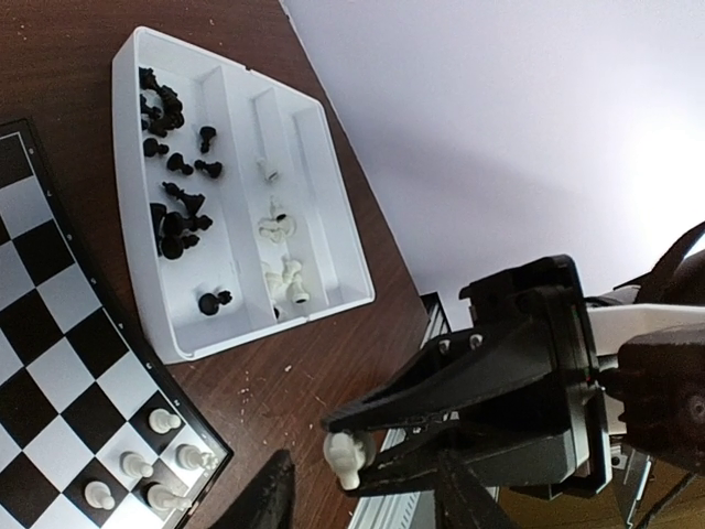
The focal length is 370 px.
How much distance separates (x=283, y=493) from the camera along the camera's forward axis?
3.12 inches

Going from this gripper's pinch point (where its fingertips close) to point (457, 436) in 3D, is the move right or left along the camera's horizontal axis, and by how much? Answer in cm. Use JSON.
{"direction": "right", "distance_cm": 3.9}

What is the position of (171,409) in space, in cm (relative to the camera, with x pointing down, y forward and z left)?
(8.9, 21.3, 12.7)

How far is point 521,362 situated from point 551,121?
0.555 m

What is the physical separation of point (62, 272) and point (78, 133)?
4.41 inches

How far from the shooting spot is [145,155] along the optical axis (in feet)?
0.830

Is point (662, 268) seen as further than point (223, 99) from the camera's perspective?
No

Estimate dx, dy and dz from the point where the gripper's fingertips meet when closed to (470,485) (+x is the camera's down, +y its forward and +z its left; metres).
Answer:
(-0.006, -0.021, -0.023)

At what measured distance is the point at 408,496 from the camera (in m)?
0.458

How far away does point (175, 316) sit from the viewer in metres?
0.250

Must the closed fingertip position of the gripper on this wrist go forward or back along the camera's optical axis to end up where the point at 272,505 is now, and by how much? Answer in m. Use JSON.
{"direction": "back", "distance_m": 0.023}

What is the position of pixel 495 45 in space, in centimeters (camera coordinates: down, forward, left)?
(-37.2, 49.7, -21.5)

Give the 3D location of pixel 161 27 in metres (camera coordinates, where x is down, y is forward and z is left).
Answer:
(-0.258, 0.287, 0.209)

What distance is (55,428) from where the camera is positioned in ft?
0.469

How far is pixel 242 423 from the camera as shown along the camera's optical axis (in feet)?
0.918

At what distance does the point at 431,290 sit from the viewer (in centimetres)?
72.7

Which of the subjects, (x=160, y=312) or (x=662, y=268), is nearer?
(x=662, y=268)

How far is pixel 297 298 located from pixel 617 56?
605mm

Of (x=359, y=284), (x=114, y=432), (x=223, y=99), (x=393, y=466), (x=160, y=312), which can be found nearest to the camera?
(x=393, y=466)

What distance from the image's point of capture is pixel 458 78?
21.34 inches

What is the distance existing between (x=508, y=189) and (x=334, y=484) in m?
0.519

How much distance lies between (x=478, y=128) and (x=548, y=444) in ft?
1.851

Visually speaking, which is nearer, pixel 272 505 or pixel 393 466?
pixel 272 505

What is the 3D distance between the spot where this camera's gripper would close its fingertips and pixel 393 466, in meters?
0.028

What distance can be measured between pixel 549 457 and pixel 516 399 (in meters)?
0.031

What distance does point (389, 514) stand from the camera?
0.411 metres

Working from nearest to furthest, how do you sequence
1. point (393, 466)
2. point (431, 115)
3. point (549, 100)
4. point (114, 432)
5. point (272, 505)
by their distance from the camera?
1. point (272, 505)
2. point (393, 466)
3. point (114, 432)
4. point (549, 100)
5. point (431, 115)
